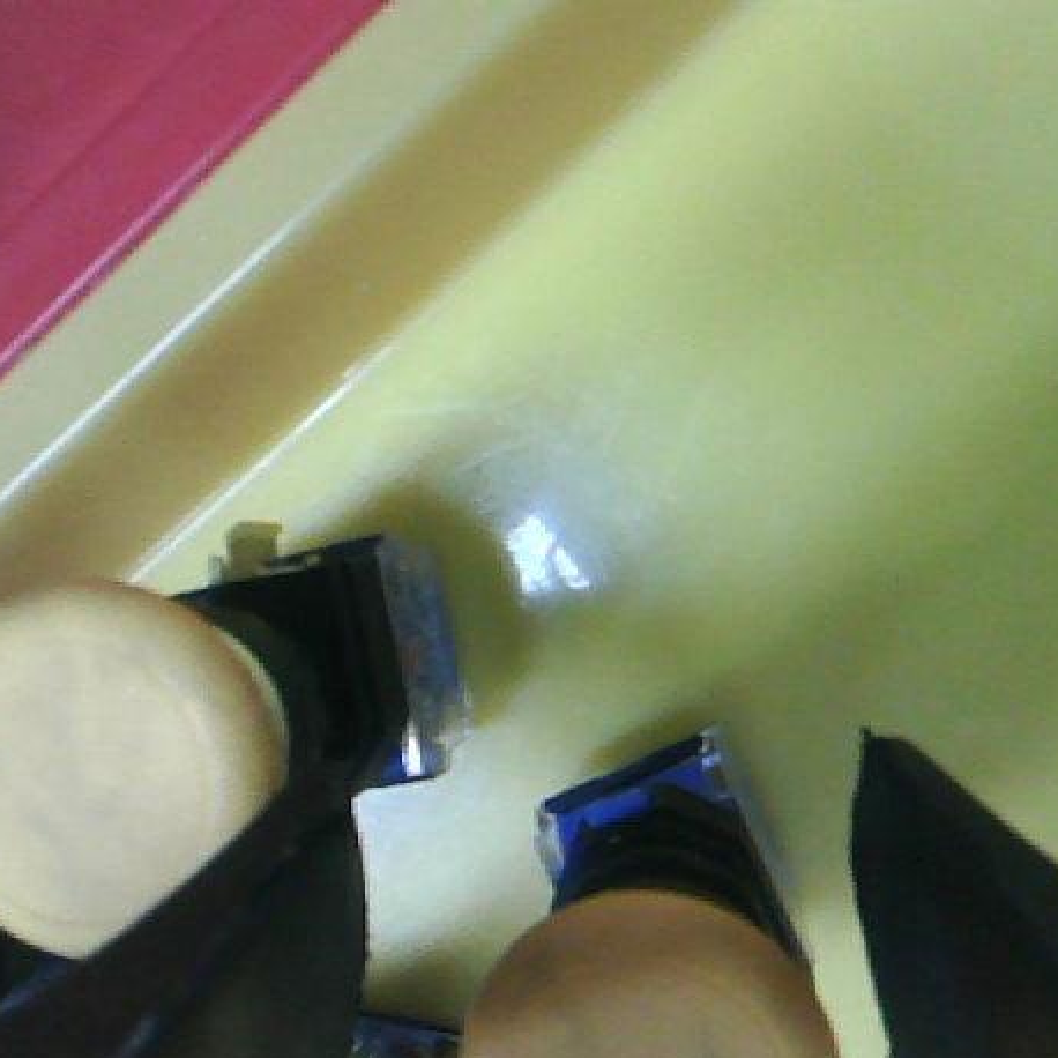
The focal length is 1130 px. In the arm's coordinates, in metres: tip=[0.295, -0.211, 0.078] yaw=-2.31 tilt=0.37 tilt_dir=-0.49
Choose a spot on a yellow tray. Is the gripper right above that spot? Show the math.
Yellow tray: pixel (904, 347)
Going straight down, the gripper lands at: (662, 727)
Gap right in the picture ≈ 0.039 m
Gap up in the picture ≈ 0.058 m
Picture right, in the arm's axes = (cos(yaw), sin(yaw)) = (cos(-2.31), sin(-2.31)) = (-0.674, -0.739)
Picture up, in the arm's axes = (-sin(yaw), cos(yaw)) = (0.739, -0.674)
Move = gap right * picture right + gap up * picture up = 0.039 * (-0.674, -0.739) + 0.058 * (0.739, -0.674) = (0.017, -0.068) m
Target = tip + move = (0.295, -0.211) + (0.017, -0.068) = (0.312, -0.279) m
Distance to move = sqrt(0.017^2 + (-0.068)^2) = 0.070 m
Lined up (within 0.02 m)? 0.070 >= 0.02, so no
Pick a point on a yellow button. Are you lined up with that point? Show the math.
Yellow button: pixel (650, 973)
Going straight down, the gripper lands at: (662, 727)
Gap right in the picture ≈ 0.003 m
Gap up in the picture ≈ -0.011 m
Picture right, in the arm's axes = (cos(yaw), sin(yaw)) = (cos(-2.31), sin(-2.31)) = (-0.674, -0.739)
Picture up, in the arm's axes = (-sin(yaw), cos(yaw)) = (0.739, -0.674)
Move = gap right * picture right + gap up * picture up = 0.003 * (-0.674, -0.739) + (-0.011) * (0.739, -0.674) = (-0.010, 0.005) m
Target = tip + move = (0.295, -0.211) + (-0.010, 0.005) = (0.285, -0.206) m
Distance to move = sqrt((-0.010)^2 + 0.005^2) = 0.011 m
Lined up (within 0.02 m)? 0.011 < 0.02, so yes
